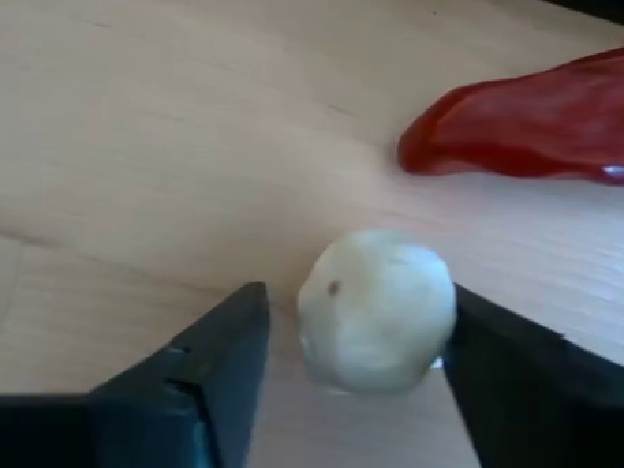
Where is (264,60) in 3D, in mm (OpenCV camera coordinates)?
(-12, -44, 113)

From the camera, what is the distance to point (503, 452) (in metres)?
0.077

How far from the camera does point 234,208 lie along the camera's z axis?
0.361 feet

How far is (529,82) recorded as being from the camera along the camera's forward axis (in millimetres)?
103

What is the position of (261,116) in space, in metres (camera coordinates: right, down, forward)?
(-0.013, -0.030, 0.112)

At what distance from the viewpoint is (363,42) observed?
11.6 cm

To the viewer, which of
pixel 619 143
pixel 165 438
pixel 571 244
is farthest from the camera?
pixel 571 244

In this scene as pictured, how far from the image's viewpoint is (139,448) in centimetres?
4.6

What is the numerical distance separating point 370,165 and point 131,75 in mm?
64

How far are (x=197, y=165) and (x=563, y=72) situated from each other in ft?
0.291

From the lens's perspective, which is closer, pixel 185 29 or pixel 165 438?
pixel 165 438

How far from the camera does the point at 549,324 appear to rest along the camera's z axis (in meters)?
0.117

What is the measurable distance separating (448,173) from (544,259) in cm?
3.6

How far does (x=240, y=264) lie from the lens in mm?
110

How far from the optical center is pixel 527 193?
0.118m

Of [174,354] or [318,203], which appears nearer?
[174,354]

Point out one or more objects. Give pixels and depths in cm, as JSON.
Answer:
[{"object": "dark red chili", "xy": [578, 118], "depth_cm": 9.9}, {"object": "whitish garlic bulb", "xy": [376, 313], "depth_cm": 8.6}]

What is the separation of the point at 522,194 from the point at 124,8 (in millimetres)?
113
